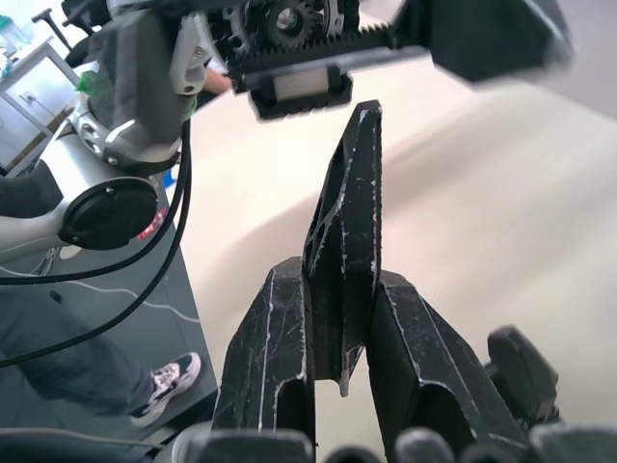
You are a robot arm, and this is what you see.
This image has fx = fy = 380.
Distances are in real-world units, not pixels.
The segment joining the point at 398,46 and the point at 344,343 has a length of 105mm.
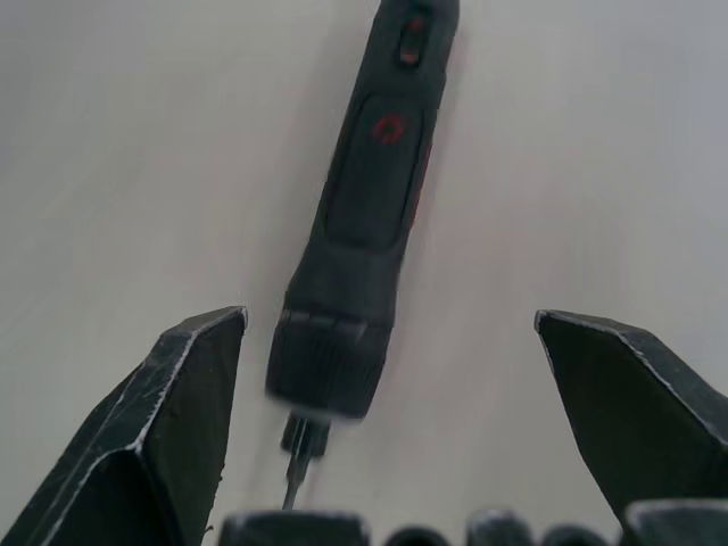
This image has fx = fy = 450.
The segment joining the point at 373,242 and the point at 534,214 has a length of 70mm.
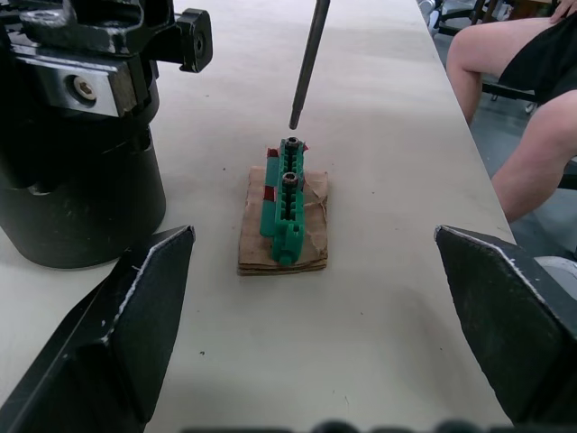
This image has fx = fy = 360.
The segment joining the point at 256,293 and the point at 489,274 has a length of 59mm.
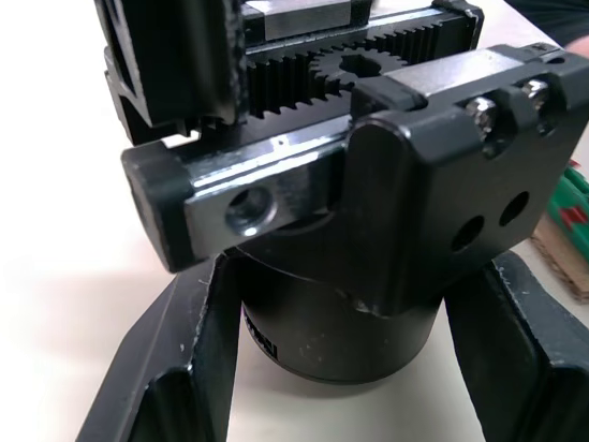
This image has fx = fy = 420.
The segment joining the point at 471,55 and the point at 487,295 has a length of 38mm.
